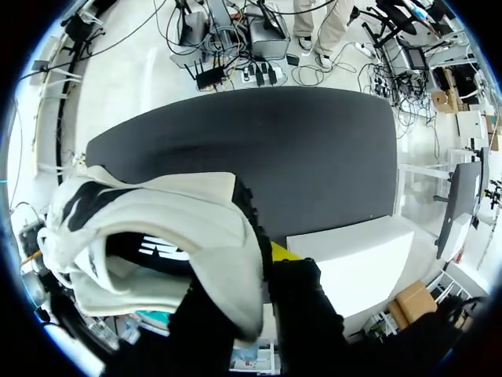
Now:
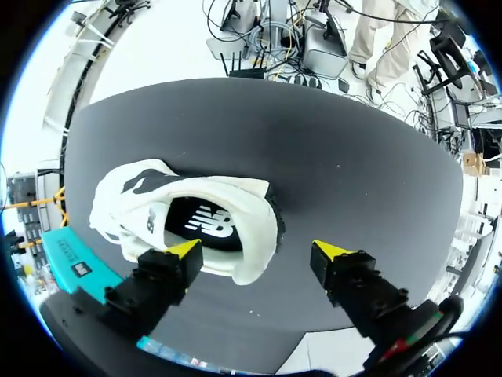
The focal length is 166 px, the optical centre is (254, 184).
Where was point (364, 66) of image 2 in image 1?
[309, 38]
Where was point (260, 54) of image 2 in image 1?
[217, 55]
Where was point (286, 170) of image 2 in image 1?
[237, 133]
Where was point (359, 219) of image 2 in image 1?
[284, 148]
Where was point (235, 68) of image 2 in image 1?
[199, 72]
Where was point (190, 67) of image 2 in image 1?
[161, 79]
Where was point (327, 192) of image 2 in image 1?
[260, 138]
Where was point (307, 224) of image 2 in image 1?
[255, 156]
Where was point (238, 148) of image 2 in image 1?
[213, 130]
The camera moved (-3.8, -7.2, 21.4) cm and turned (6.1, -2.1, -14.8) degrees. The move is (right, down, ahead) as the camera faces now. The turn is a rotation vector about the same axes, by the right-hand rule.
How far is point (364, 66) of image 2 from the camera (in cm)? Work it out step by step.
In image 1: (309, 38)
Lens distortion: too large to triangulate
Estimated depth ≈ 77.6 cm
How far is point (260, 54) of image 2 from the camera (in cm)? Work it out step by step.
In image 1: (217, 55)
Lens distortion: too large to triangulate
Estimated depth ≈ 74.4 cm
